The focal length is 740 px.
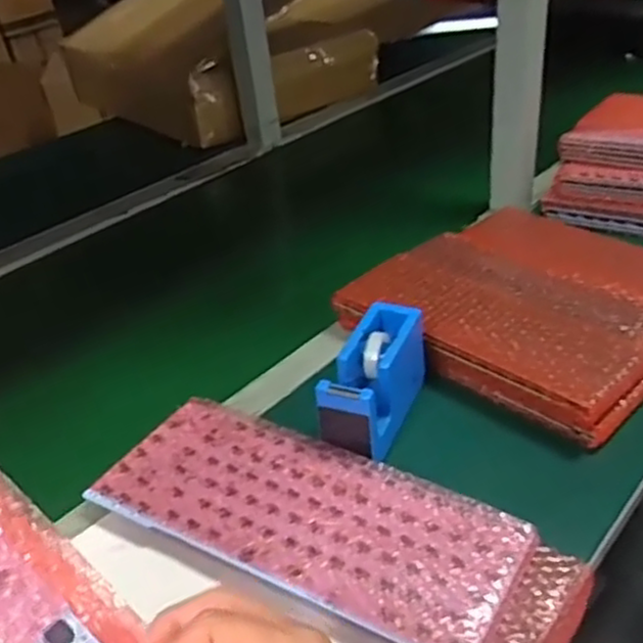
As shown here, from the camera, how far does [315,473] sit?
0.56 metres

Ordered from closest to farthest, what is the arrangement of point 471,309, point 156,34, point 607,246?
point 471,309, point 607,246, point 156,34

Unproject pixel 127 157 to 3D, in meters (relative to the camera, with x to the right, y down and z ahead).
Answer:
(-0.291, -0.245, 1.162)

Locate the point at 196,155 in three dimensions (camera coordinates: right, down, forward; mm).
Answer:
(-198, -264, 1230)

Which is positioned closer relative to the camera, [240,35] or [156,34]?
[240,35]

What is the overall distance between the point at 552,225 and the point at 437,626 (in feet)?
1.91

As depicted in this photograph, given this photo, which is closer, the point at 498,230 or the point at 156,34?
the point at 498,230

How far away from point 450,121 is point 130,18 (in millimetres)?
687

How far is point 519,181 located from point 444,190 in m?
0.81

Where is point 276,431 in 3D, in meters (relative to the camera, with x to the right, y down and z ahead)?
(-0.036, 0.090, 0.598)

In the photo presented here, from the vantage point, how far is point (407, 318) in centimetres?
62.4

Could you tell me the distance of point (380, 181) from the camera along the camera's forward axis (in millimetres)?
1811

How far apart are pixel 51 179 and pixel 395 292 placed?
616 mm

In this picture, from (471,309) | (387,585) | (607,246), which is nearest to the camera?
(387,585)

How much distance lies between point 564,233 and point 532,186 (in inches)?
4.00

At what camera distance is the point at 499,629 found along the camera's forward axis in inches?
17.76

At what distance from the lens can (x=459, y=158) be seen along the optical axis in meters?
1.69

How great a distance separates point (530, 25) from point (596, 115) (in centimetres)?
24.1

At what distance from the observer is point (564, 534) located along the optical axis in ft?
2.17

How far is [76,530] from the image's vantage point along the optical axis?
22.02 inches

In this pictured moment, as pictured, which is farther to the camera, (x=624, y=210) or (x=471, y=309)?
(x=624, y=210)

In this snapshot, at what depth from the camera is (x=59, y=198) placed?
3.627 ft

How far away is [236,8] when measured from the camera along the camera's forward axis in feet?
3.67
